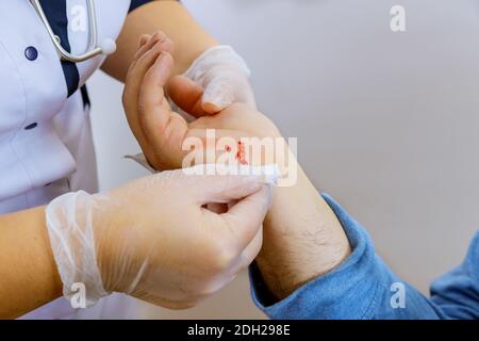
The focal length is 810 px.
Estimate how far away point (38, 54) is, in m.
0.697
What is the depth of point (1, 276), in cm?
64.0
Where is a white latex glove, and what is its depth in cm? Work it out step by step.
Position in the image: (159, 237)
Opposite edges: (52, 249), (261, 222)
Apparent size = √((261 - 52)² + (249 - 222)²) = 211 px
Actual size ≈ 17.0 cm
Depth = focal length · actual size / apparent size = 810 · 17.0 / 211 = 65.3 cm
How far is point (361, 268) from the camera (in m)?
0.774
